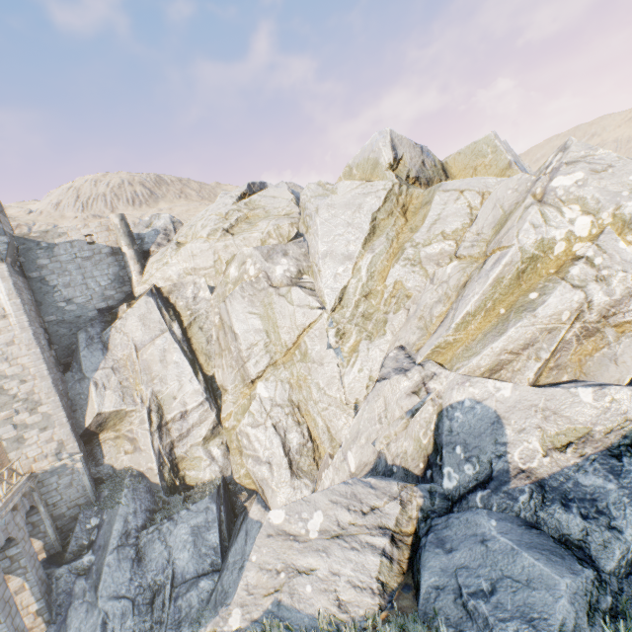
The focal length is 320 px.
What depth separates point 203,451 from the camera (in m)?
18.6

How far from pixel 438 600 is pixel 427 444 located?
3524 mm

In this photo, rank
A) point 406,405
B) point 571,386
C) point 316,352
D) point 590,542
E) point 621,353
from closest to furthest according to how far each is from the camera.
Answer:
point 590,542
point 571,386
point 621,353
point 406,405
point 316,352

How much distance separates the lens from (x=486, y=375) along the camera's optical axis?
8.29 metres

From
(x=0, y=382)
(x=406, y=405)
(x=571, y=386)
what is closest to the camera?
(x=571, y=386)

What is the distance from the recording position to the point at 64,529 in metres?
18.6

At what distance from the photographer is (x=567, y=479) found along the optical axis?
5355 mm

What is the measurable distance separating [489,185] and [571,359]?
29.8 feet

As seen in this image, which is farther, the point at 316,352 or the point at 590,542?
the point at 316,352

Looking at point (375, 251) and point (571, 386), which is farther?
point (375, 251)

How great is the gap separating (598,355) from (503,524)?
4654 millimetres

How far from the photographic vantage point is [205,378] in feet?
65.6

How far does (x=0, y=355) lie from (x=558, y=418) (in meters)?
25.1

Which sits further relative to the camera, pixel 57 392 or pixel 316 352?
pixel 57 392

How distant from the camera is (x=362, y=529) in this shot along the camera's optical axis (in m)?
6.57

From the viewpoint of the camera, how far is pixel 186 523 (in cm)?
1633

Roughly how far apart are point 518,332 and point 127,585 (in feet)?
66.7

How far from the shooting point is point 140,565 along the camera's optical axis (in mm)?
15828

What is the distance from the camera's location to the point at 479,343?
8.59 meters

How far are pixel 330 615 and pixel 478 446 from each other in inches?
167

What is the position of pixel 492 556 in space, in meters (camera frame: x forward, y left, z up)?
(5.01, -2.80, -3.81)

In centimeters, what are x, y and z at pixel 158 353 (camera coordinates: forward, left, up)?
(2038, 1016, -239)

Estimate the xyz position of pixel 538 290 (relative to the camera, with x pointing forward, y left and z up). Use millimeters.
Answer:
(8039, -5665, 641)
